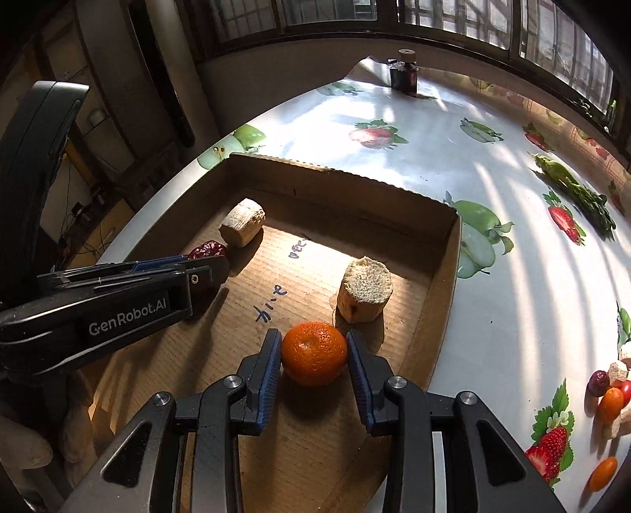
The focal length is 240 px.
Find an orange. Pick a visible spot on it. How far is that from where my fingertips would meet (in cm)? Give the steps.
Where the fingertips would meet: pixel (313, 339), depth ≈ 12.9 cm
Orange: pixel (314, 348), depth ≈ 10.6 cm
Forward = object depth - fingertip depth = 10.6 - 12.9 = -2.3 cm
Right of the fingertips ≈ 0.0 cm
Down from the fingertips ≈ -0.2 cm
Straight-line distance = √(forward² + right² + down²) = √((-2.3)² + 0.0² + (-0.2)²) = 2.3 cm
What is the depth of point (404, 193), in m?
0.144
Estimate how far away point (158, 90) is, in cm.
100.5
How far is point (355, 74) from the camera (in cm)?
37.3
